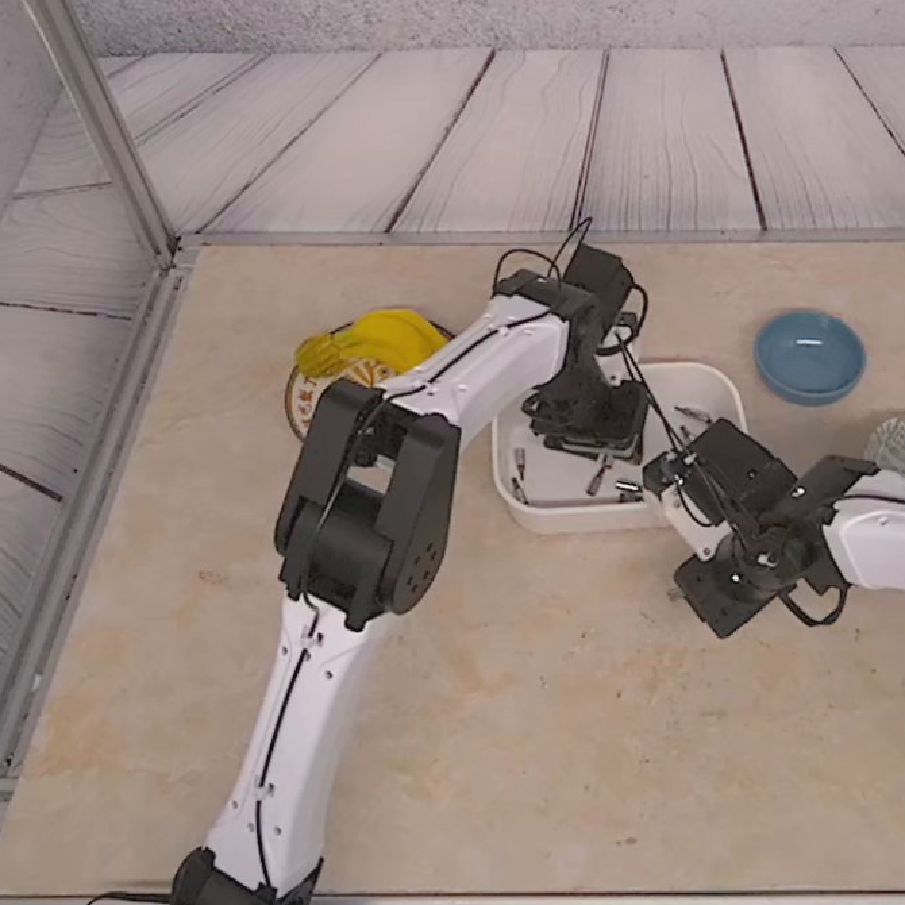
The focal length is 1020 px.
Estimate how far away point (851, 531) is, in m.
0.629
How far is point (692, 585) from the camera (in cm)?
81.3
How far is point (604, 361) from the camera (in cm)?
96.1
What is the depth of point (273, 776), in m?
0.637
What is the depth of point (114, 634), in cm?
92.0
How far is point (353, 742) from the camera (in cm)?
85.4
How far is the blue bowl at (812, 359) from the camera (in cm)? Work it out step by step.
Edges: (757, 359), (866, 359)
Physical size ≈ 11.5 cm
Apparent size = 866 − 757 = 109 px
Depth = focal length × physical size / apparent size = 1020 × 11.5 / 109 = 107.6 cm
